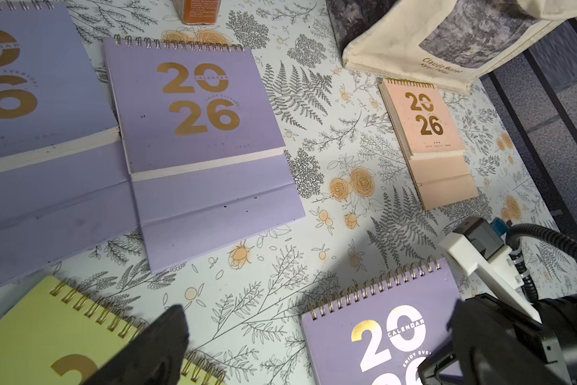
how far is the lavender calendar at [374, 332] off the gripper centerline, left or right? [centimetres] right by 5.2 cm
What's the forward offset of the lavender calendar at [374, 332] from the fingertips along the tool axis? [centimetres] approximately 9.4 cm
